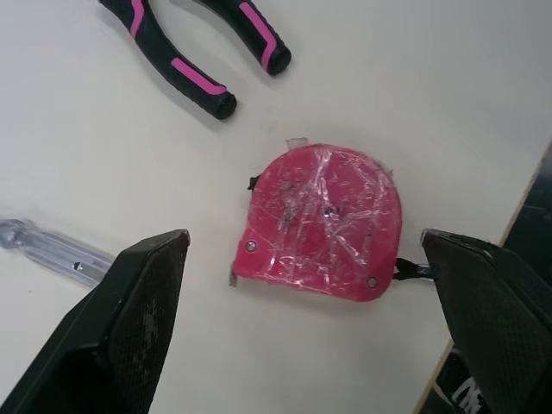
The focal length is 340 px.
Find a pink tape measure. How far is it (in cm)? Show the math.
Location: (323, 220)
Edges: (249, 209), (401, 228)
Span in the image = sqrt((401 - 249)**2 + (228 - 209)**2) = 153 px
Real span ~ 5.7 cm
Distance = focal length * real span / span in the image = 340 * 5.7 / 153 = 12.7 cm
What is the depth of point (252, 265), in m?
0.13
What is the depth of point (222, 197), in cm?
15.3
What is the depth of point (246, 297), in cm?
14.1
